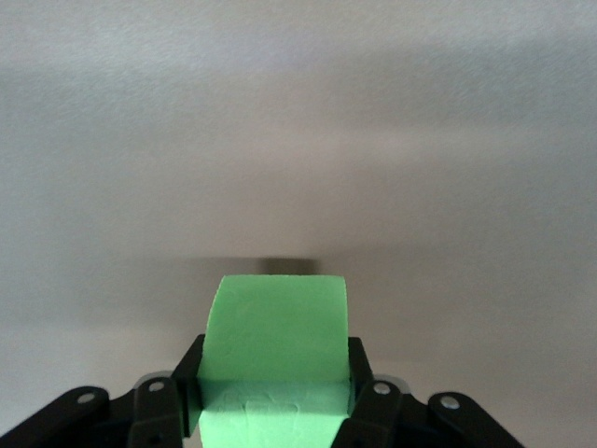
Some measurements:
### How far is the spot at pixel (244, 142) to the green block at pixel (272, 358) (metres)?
0.100 metres

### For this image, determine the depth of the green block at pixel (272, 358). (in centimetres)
13.5 centimetres

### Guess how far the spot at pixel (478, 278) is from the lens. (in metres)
0.199 metres

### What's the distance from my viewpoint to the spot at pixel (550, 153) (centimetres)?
17.0 centimetres

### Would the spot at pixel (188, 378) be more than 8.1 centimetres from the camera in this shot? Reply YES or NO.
YES

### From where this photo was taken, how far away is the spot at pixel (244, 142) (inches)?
6.9 inches

